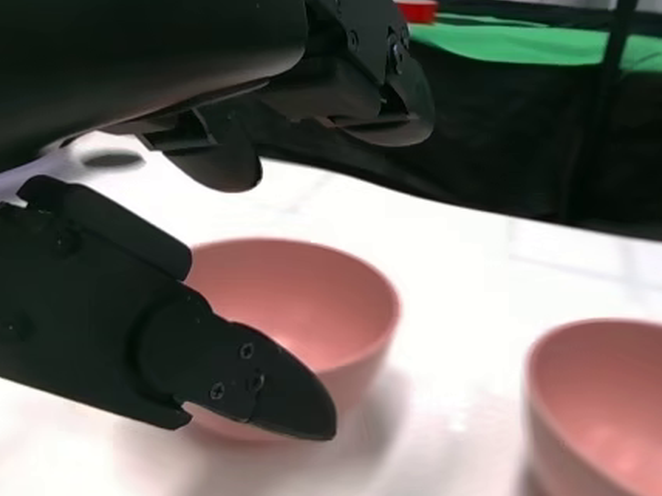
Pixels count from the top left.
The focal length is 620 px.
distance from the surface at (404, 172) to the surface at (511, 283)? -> 46.7 centimetres
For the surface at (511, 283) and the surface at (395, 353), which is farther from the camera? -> the surface at (511, 283)
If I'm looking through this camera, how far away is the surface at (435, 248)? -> 46.4 centimetres
